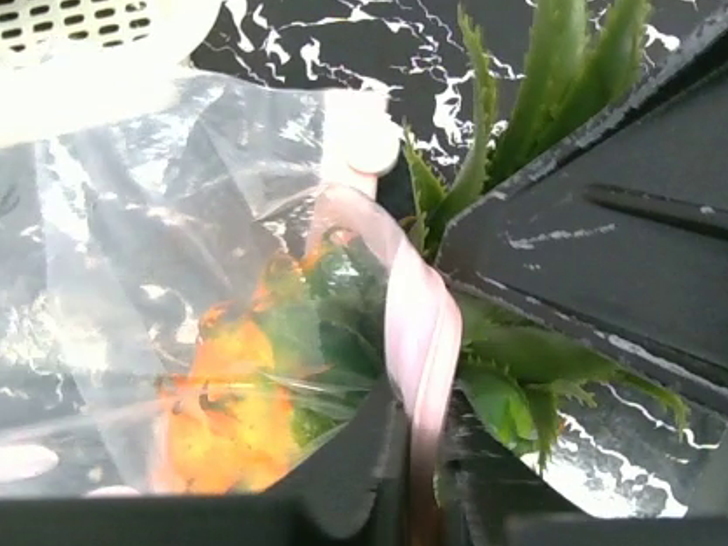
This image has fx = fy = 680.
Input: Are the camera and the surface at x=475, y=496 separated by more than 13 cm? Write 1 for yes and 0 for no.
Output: 0
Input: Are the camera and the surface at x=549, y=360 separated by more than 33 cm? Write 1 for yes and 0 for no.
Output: 0
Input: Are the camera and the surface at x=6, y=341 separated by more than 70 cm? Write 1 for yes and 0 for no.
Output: 0
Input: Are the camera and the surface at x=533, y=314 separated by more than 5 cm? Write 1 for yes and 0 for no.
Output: 1
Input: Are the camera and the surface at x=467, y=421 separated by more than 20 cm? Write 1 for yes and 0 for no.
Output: 0
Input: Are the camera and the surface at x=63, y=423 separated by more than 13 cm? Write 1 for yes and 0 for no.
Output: 1
